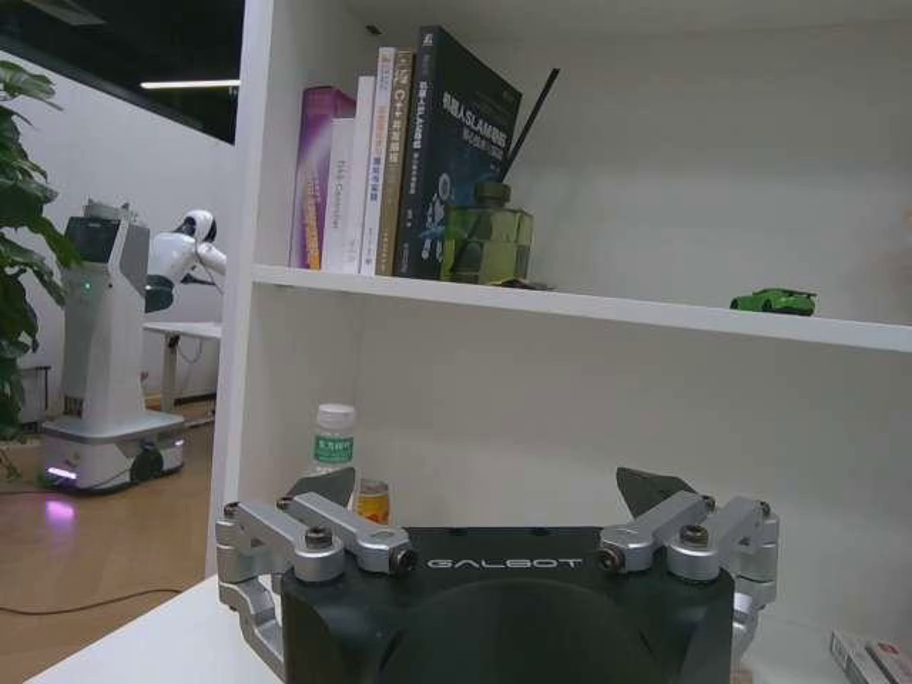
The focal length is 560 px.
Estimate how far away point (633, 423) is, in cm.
69.6
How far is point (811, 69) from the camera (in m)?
0.609
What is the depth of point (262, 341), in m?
0.619
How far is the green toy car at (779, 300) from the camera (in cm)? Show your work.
Real size ≈ 7.1 cm
Opposite edges: (735, 297), (815, 304)
Size in pixels = √((815 - 735)² + (304 - 297)²) = 80 px
Depth = focal length × real size / size in pixels = 560 × 7.1 / 80 = 49.7 cm
